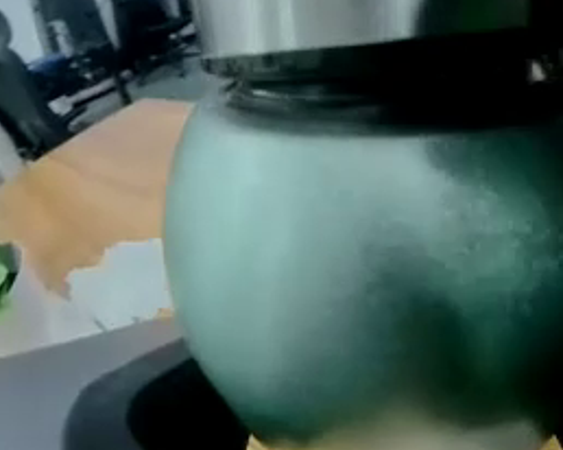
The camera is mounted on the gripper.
Q: Which lies at the greater depth: the surface at (136, 300) or the travel cup at (393, 250)?
[a] the surface at (136, 300)
[b] the travel cup at (393, 250)
A: a
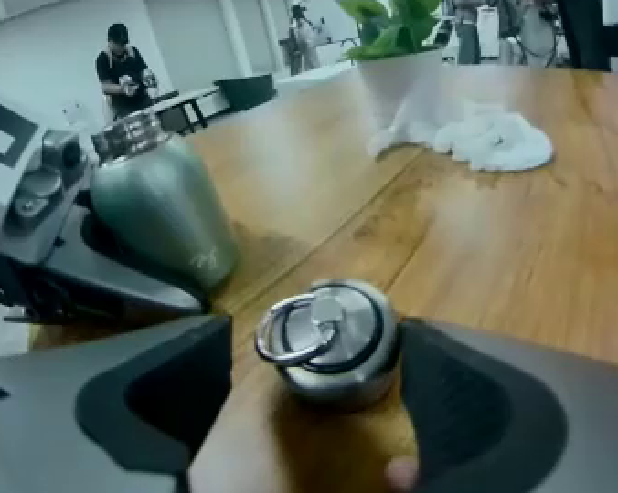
Q: Which lies at the greater depth: the surface at (540, 241) or the surface at (381, 338)?
[a] the surface at (381, 338)
[b] the surface at (540, 241)
A: b
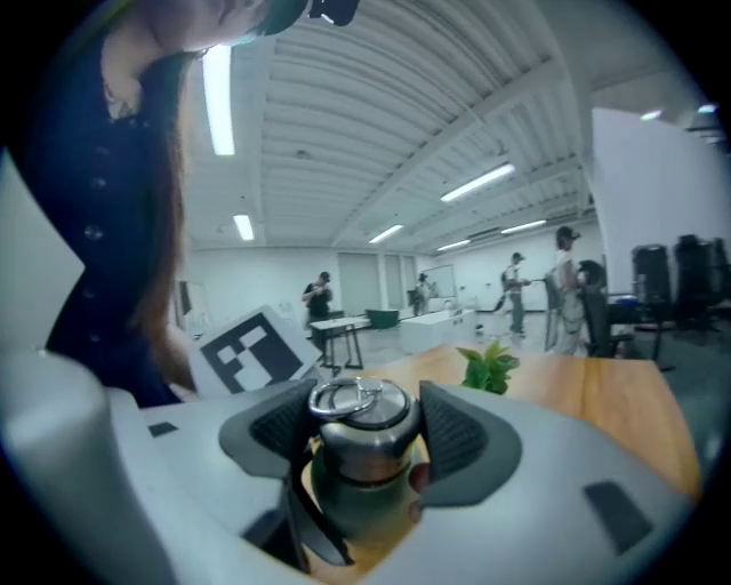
Q: Which lies at the greater depth: the surface at (412, 184) or the surface at (419, 209)?
[a] the surface at (412, 184)
[b] the surface at (419, 209)
A: b
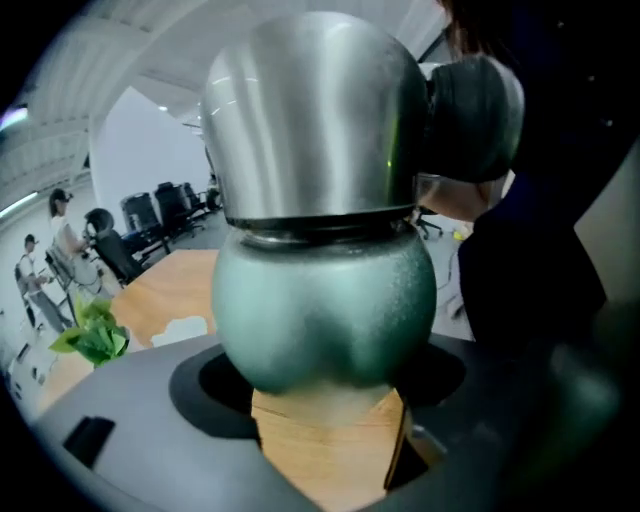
Q: Which lies at the greater depth: the surface at (198, 256) or the surface at (248, 297)?
[a] the surface at (248, 297)
[b] the surface at (198, 256)
A: b
